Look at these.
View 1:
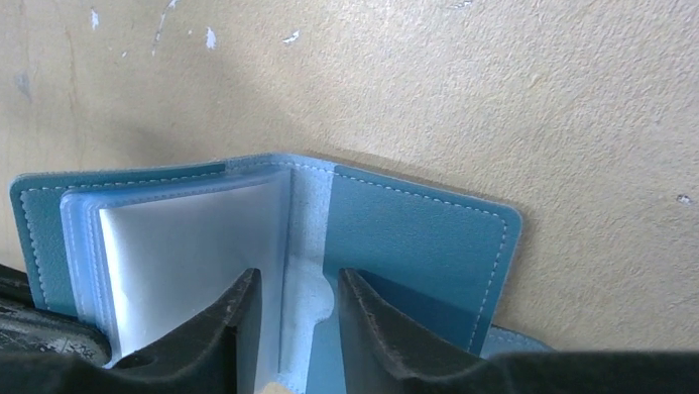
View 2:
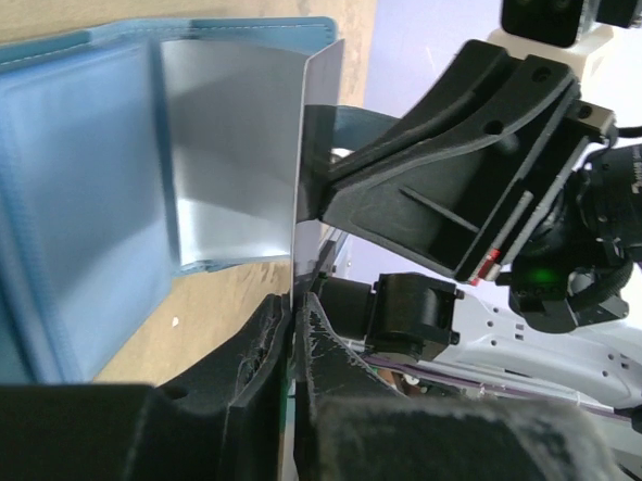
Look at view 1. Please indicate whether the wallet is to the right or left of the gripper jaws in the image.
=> left
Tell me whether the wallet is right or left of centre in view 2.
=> left
